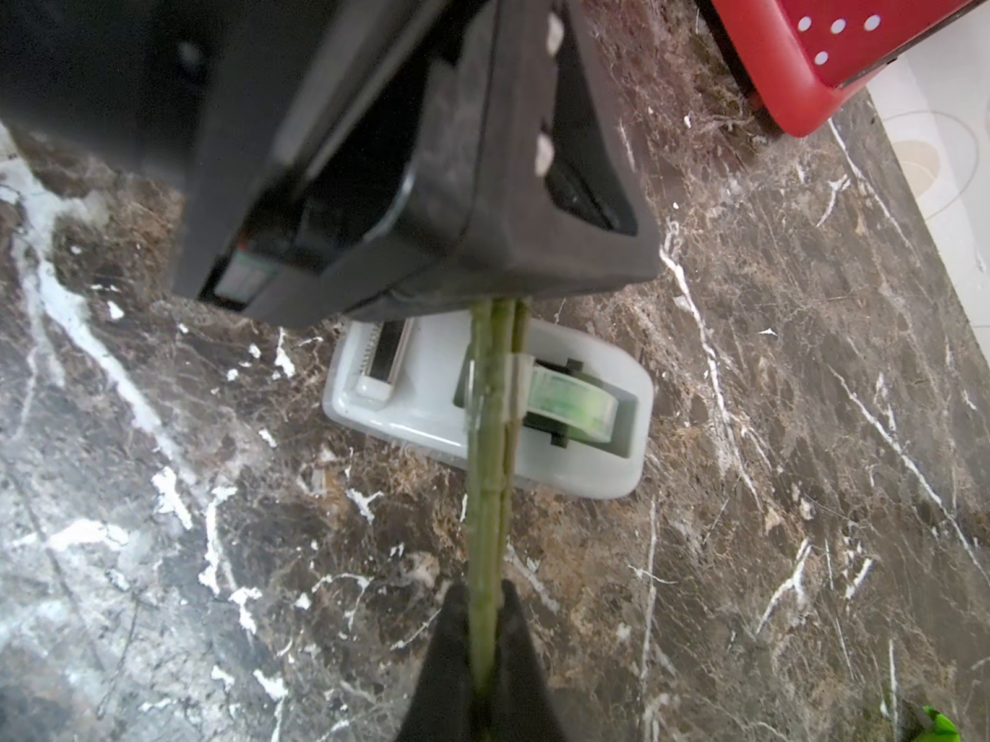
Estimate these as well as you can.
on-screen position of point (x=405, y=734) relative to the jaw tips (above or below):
below
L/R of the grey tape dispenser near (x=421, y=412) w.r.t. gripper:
left
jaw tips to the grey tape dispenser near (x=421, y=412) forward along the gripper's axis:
0.056 meters
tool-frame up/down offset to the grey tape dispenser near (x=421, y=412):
0.013 meters up
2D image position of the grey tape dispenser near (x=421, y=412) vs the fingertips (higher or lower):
higher
